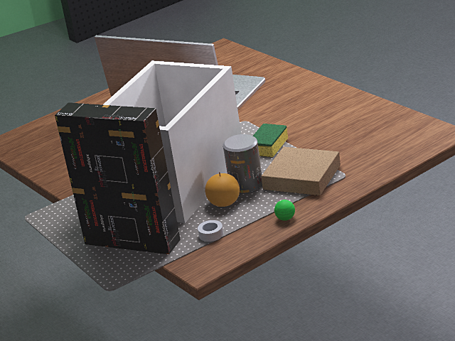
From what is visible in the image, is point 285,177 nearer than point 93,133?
No

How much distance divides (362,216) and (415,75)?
3.336ft

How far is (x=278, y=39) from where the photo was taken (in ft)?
16.262

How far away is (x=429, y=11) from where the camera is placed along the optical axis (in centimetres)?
500.2

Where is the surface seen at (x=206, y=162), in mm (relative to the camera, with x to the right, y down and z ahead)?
(-45, -17, 2470)

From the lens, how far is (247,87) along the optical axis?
292.3 cm

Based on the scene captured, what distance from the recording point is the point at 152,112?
7.204 feet

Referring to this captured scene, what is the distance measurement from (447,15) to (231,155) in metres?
2.740

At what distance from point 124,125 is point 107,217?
0.762 ft

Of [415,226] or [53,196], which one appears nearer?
[53,196]

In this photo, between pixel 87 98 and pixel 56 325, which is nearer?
pixel 87 98

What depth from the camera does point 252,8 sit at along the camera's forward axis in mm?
5306

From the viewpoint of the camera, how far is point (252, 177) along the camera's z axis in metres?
2.462

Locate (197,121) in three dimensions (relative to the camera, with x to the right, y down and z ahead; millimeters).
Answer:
(-63, -102, 2412)

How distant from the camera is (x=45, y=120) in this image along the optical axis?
2.942 metres

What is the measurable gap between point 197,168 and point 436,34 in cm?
258.1

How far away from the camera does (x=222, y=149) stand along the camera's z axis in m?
2.535

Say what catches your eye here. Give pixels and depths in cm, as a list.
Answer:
- sponge (270,138): 260.9 cm
